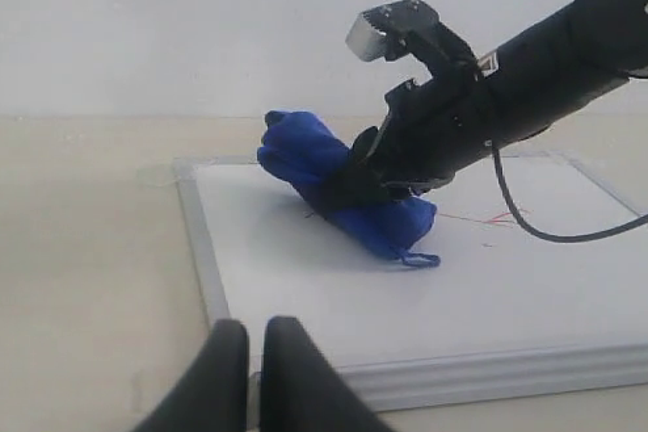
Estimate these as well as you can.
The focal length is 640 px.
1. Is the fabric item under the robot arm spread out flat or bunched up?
It is bunched up.
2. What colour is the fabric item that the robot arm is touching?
Blue
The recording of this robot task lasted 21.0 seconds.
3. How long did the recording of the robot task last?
21.0 seconds
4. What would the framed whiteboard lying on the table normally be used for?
It is used for writing or drawing on with erasable markers.
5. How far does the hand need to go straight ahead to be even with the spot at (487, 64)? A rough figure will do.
0.30 meters
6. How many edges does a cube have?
12 edges
